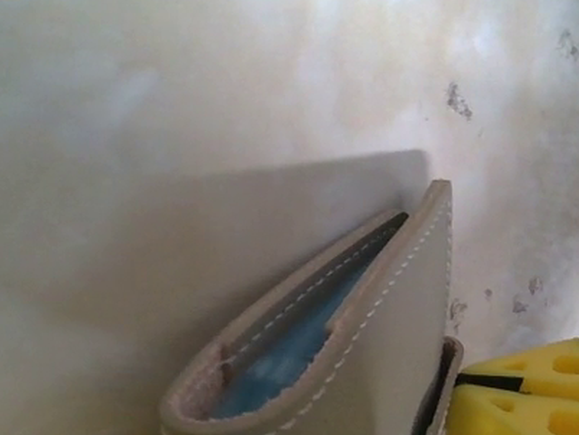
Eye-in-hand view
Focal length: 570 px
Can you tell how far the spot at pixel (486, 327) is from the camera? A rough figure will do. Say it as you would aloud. sixteen centimetres
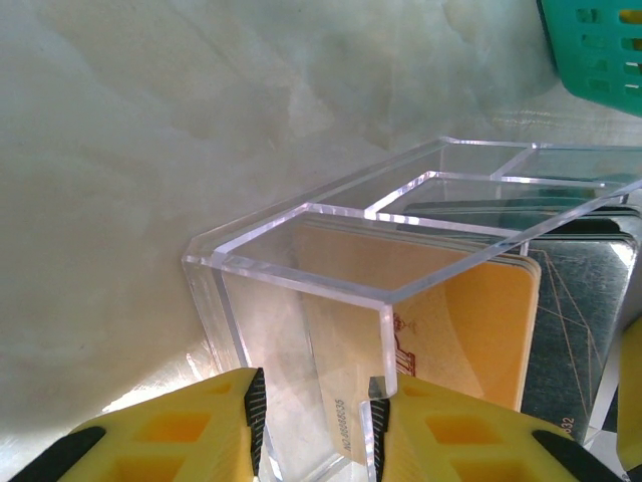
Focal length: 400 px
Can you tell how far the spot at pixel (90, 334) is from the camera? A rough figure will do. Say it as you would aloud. eight centimetres
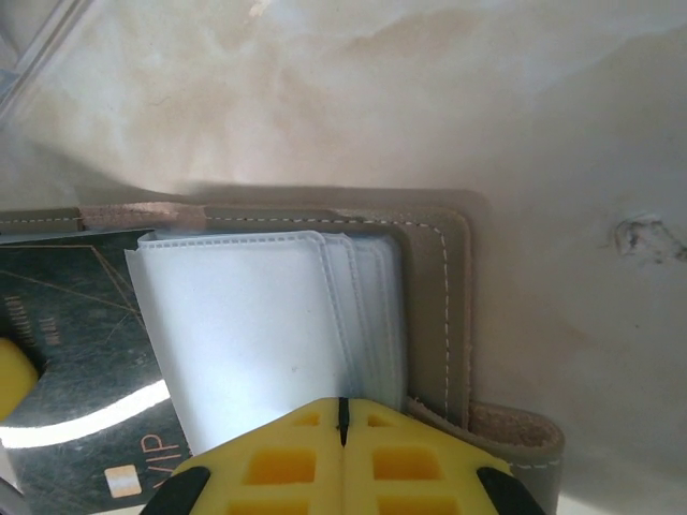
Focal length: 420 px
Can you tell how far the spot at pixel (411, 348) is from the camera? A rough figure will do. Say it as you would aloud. eight centimetres
